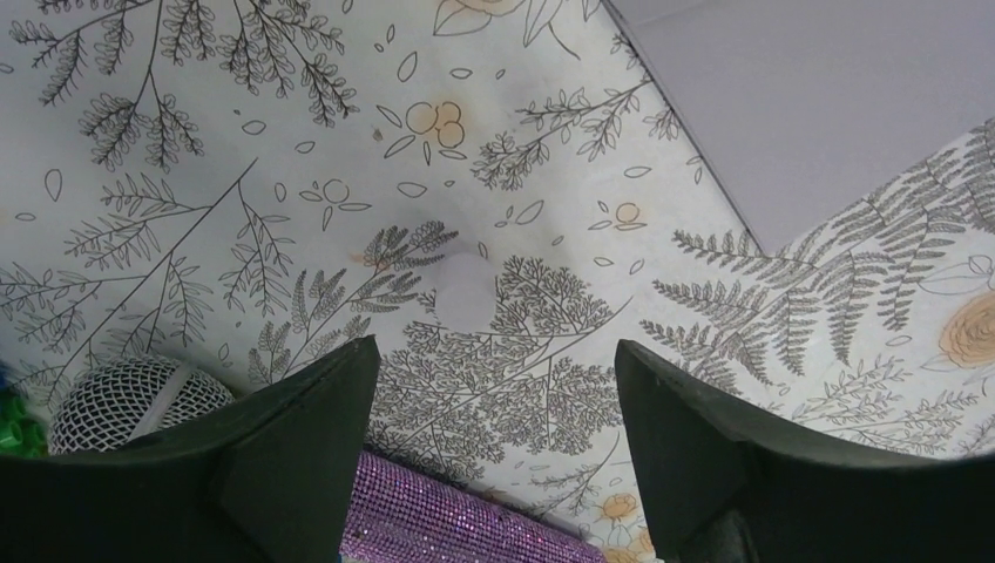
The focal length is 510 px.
The approach-axis offset between the TCP and the cloth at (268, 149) is 48 millimetres.
Relative to the gripper, the cloth is on the left.
